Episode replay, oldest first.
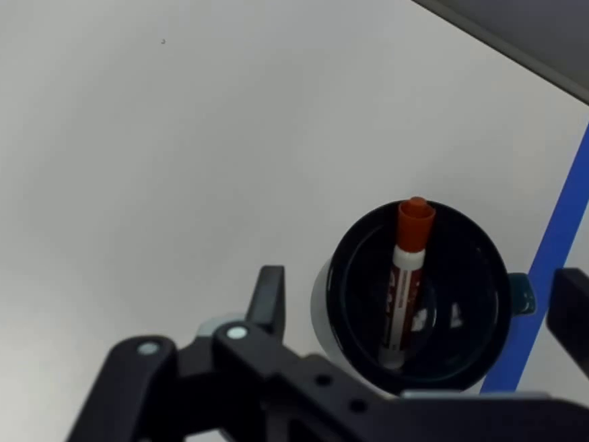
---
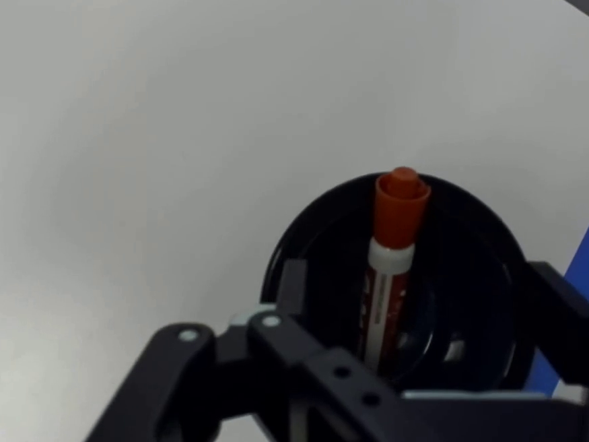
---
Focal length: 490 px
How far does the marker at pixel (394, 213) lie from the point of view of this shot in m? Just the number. 0.167
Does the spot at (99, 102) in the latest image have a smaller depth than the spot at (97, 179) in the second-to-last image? Yes.
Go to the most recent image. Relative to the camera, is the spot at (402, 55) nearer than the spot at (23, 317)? No.
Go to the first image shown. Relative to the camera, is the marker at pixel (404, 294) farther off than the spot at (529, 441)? Yes.
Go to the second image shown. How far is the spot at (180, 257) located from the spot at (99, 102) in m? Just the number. 0.095
